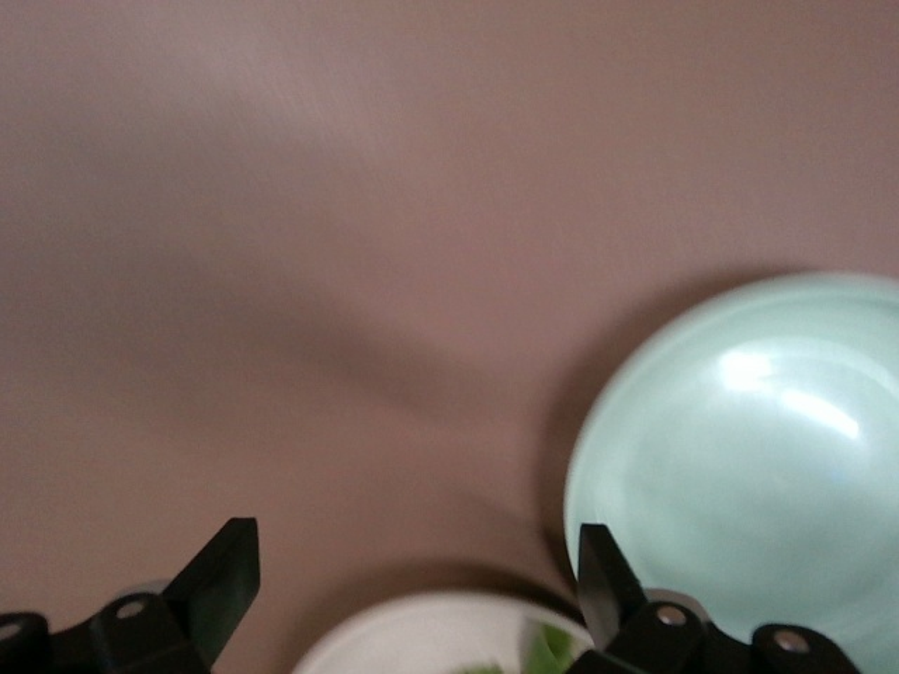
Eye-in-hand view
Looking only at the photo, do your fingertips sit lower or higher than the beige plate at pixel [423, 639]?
Higher.
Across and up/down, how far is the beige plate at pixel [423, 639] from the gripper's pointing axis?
Left 0.5 centimetres, down 9.2 centimetres.
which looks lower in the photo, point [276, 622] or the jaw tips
Point [276, 622].
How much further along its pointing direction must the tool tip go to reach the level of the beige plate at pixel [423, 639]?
9.4 centimetres.
